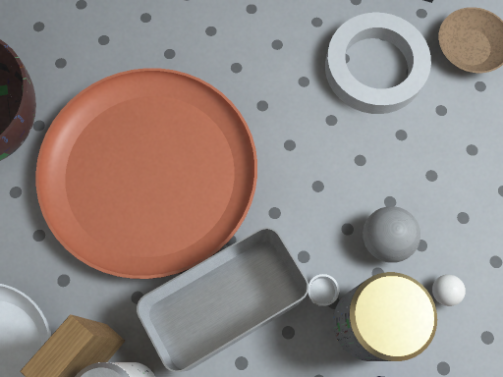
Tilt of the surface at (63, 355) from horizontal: 0 deg
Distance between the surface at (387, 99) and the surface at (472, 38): 5.4 inches
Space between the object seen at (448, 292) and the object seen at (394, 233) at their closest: 1.4 inches
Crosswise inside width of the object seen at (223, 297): 2.9 inches
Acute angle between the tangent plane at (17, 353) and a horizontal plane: 0 deg
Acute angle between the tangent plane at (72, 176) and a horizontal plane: 0 deg
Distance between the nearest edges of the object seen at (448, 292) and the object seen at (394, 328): 1.3 inches
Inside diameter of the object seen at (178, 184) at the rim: 8.8 inches
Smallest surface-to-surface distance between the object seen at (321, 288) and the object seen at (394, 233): 1.7 inches
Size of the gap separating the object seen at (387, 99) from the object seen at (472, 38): 0.6 inches
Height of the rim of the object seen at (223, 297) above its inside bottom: 2.5 inches
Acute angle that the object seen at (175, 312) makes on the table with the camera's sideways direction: 30 deg
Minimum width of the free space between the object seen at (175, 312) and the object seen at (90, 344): 1.2 inches
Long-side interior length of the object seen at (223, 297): 5.8 inches
